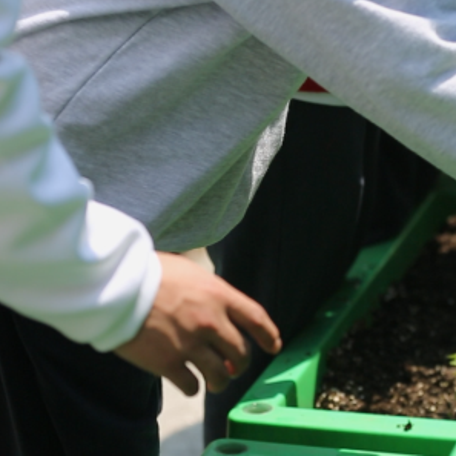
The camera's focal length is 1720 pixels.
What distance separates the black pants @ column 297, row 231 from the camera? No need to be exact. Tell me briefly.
2.0 m or so.
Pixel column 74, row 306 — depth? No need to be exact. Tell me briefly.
The camera is 1.3 m from pixel column 74, row 306.
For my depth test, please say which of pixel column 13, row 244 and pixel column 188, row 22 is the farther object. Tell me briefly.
Farther: pixel column 188, row 22
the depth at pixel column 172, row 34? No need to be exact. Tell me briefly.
Pixel column 172, row 34 sits about 1.5 m away.
